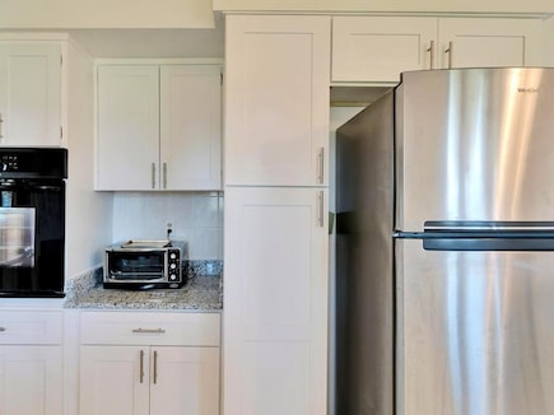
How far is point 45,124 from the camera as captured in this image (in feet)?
6.64

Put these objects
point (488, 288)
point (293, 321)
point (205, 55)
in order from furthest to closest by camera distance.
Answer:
point (205, 55) → point (293, 321) → point (488, 288)

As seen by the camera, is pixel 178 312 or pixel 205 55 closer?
pixel 178 312

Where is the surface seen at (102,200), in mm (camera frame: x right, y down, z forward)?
(-1126, -44, 2523)

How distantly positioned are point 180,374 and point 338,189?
1.31 meters

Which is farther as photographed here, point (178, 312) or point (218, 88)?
point (218, 88)

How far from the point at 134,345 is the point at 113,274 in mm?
458

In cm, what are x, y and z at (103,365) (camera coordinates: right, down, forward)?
(-89, 82, 199)

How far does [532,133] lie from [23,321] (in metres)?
2.38

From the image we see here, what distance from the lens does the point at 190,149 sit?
96.7 inches

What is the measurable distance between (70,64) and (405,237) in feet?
6.14

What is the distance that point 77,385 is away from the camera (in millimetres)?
1976

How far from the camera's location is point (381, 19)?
78.4 inches

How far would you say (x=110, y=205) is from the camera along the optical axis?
2.65 meters

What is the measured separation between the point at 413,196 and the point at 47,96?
1835mm

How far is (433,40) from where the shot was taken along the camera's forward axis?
2024 millimetres

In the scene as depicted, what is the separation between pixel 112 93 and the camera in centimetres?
241

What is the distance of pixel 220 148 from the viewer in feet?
8.07

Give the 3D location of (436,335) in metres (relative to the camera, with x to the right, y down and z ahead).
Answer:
(0.56, 0.46, 1.47)

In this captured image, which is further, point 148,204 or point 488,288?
point 148,204

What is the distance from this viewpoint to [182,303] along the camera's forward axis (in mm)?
2033

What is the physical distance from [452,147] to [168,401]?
1756mm

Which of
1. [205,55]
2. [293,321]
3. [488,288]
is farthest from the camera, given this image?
[205,55]
